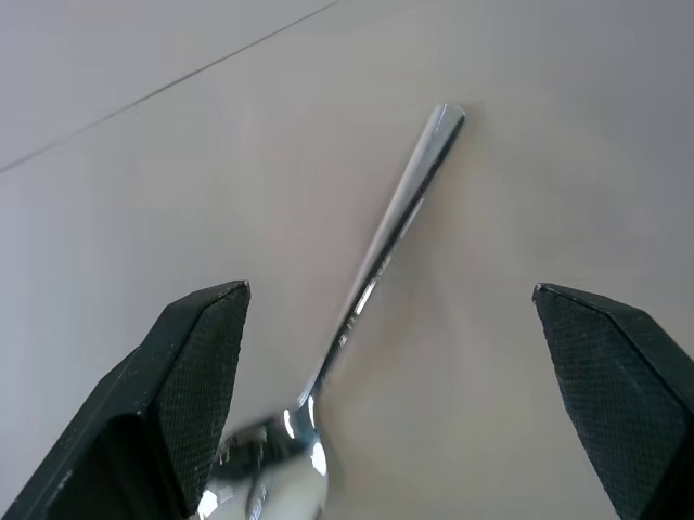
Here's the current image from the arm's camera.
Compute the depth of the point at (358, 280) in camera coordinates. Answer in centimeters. 13.5 cm
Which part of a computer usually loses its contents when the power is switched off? The RAM
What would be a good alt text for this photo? A shiny metal spoon lies on a pale surface between two gripper fingers.
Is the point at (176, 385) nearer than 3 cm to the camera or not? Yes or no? no
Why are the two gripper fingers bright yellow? They aren't yellow; both gripper fingers are black or very dark.
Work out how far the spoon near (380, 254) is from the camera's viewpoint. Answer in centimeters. 13.7 cm
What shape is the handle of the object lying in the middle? It is long and narrow with a rounded end.
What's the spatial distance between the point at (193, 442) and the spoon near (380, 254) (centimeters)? 8.3 cm
